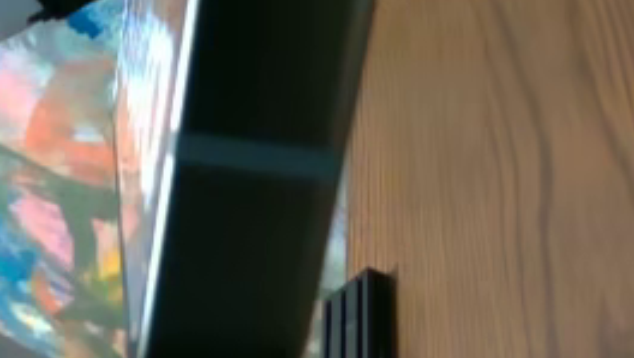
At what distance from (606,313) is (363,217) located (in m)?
0.28

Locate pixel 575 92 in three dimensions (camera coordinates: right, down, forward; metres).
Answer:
(0.154, -0.053, 0.513)

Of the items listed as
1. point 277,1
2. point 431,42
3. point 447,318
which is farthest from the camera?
point 431,42

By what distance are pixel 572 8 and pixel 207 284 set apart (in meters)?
0.53

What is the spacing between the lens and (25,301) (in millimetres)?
1367

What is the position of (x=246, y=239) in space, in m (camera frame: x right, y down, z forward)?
(-0.006, 0.005, 0.063)

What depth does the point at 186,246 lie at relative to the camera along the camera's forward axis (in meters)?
0.06

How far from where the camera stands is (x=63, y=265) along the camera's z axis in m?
1.28

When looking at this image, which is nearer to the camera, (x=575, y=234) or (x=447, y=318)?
(x=575, y=234)

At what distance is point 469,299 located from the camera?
0.52m

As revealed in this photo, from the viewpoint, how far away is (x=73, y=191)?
1145mm

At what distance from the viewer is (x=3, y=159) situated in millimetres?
1096

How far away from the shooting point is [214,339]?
0.07m

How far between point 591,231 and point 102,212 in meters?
0.87

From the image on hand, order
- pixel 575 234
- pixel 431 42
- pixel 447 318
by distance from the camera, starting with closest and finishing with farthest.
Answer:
pixel 575 234 → pixel 447 318 → pixel 431 42

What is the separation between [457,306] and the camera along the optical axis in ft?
1.72

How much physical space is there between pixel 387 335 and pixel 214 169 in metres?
0.52

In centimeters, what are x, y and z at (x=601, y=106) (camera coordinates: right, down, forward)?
(16.1, -4.2, 48.7)

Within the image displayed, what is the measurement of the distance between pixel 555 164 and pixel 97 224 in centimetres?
85.8

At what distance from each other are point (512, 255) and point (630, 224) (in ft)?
0.27

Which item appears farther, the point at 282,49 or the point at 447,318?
the point at 447,318

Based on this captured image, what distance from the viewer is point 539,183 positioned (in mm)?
507

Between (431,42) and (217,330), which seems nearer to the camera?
(217,330)
